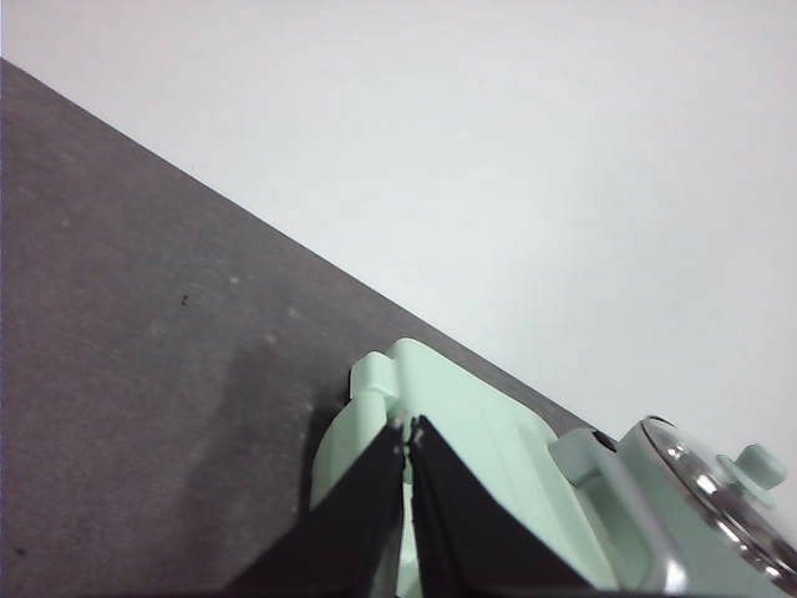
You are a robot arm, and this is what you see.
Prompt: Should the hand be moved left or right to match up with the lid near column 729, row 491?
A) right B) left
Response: A)

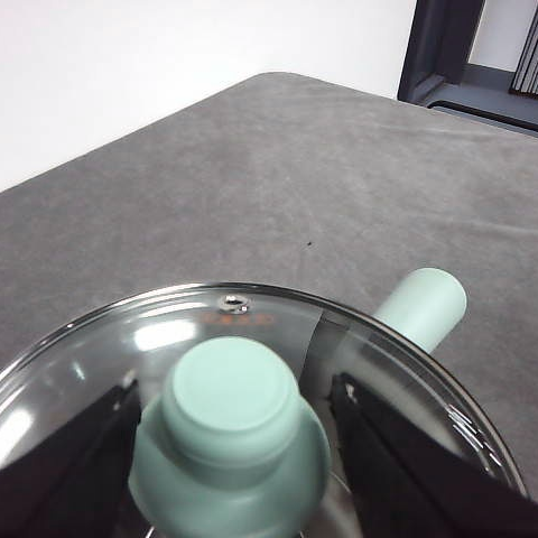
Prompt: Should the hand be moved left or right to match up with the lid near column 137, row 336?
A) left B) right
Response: A)

